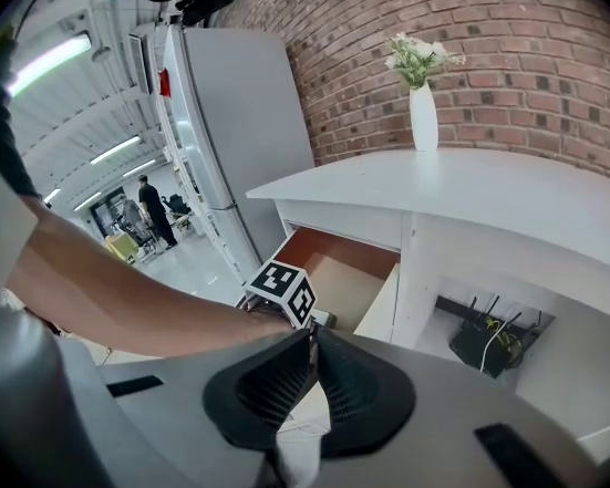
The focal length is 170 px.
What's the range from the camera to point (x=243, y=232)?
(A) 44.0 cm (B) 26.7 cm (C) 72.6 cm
(C) 72.6 cm
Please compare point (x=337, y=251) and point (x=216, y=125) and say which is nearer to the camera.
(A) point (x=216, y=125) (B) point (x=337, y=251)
(B) point (x=337, y=251)
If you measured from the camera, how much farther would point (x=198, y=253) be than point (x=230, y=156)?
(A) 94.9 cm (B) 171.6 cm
(B) 171.6 cm
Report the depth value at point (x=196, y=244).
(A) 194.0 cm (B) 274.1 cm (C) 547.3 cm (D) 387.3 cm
(B) 274.1 cm
